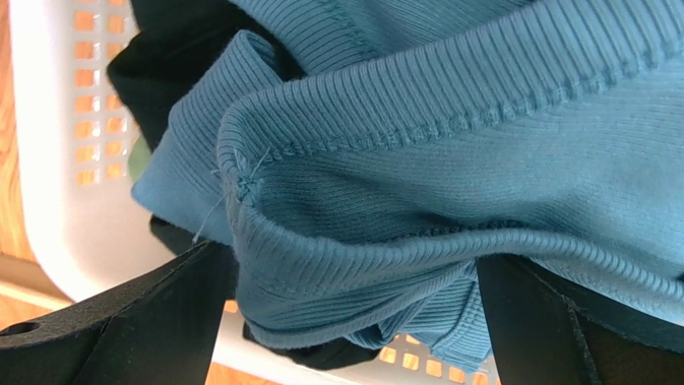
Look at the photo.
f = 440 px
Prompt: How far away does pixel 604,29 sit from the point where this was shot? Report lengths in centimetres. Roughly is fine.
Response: About 7 cm.

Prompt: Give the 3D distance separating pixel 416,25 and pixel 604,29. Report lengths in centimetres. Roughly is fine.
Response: About 4 cm.

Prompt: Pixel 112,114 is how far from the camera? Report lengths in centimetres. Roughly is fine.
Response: About 18 cm.

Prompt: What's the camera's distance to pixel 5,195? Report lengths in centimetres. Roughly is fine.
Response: About 31 cm.

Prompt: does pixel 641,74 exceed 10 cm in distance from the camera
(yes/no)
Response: No.

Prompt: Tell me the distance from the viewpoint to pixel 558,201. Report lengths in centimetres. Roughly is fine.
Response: About 9 cm.

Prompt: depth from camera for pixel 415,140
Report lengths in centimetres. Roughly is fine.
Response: About 8 cm.

